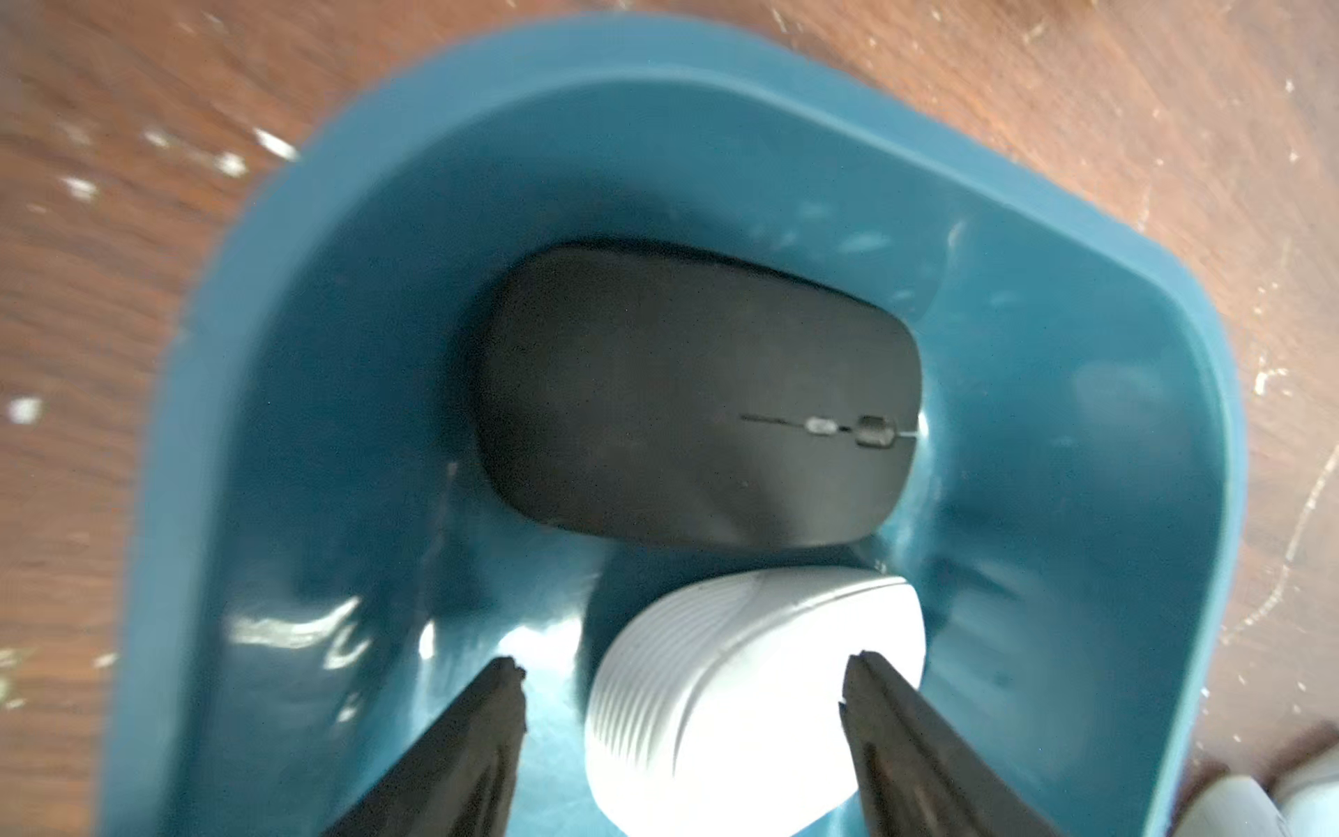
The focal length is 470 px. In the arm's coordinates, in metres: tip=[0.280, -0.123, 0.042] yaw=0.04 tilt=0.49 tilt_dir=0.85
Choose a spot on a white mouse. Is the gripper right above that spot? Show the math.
White mouse: at (731, 696)
Spot straight below the gripper: (674, 678)
Offset right in the picture ≈ 0.011 m
Offset up in the picture ≈ -0.003 m
Picture right, in the arm's axes = (cos(yaw), sin(yaw)) = (cos(0.04), sin(0.04)) = (0.999, 0.040)
Picture up, in the arm's axes = (-sin(yaw), cos(yaw)) = (-0.040, 0.999)
Move = offset right * picture right + offset up * picture up = 0.011 * (0.999, 0.040) + (-0.003) * (-0.040, 0.999) = (0.011, -0.003) m
Target = tip + move = (0.280, -0.123) + (0.011, -0.003) = (0.291, -0.126) m
Length of the move = sqrt(0.011^2 + (-0.003)^2) = 0.011 m
Lined up (within 0.02 m)? 0.011 < 0.02, so yes
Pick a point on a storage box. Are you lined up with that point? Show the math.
Storage box: at (1086, 405)
Spot straight below the gripper: (674, 678)
Offset right in the picture ≈ 0.086 m
Offset up in the picture ≈ 0.051 m
Picture right, in the arm's axes = (cos(yaw), sin(yaw)) = (cos(0.04), sin(0.04)) = (0.999, 0.040)
Picture up, in the arm's axes = (-sin(yaw), cos(yaw)) = (-0.040, 0.999)
Move = offset right * picture right + offset up * picture up = 0.086 * (0.999, 0.040) + 0.051 * (-0.040, 0.999) = (0.084, 0.054) m
Target = tip + move = (0.280, -0.123) + (0.084, 0.054) = (0.364, -0.069) m
Length of the move = sqrt(0.084^2 + 0.054^2) = 0.100 m
Lined up (within 0.02 m)? 0.100 >= 0.02, so no
